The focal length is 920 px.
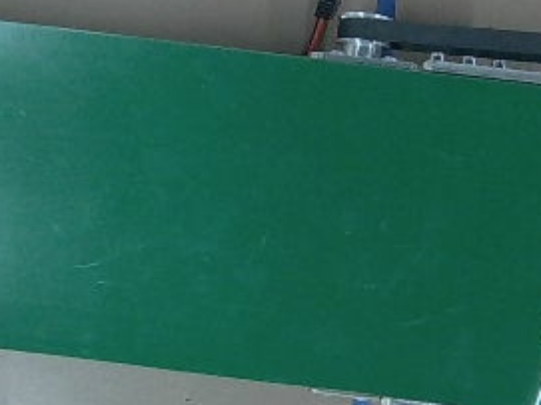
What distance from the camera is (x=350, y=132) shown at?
420mm

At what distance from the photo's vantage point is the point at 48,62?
0.420m

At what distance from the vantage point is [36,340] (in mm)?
423

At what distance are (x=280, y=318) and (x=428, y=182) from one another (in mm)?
91

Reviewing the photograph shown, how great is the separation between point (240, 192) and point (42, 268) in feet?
0.319

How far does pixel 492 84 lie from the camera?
0.417 metres

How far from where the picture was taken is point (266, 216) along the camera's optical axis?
422mm

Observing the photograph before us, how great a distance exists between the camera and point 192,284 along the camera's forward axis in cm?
42.3

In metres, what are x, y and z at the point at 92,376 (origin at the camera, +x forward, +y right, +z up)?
(0.490, -0.094, -0.092)

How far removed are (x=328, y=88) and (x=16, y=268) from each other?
16.5cm

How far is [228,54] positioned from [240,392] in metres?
0.182

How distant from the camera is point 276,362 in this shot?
422mm

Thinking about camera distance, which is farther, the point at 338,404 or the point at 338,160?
the point at 338,404

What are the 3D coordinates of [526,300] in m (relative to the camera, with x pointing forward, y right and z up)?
(0.421, 0.116, -0.044)

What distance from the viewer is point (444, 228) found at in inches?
16.56

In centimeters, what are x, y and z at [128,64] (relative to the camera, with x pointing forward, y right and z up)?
(42.0, -6.5, 6.3)

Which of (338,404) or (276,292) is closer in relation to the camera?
(276,292)

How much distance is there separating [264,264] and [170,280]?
0.044 meters

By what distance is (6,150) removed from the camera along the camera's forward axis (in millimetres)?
422

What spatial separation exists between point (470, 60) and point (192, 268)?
6.24 inches
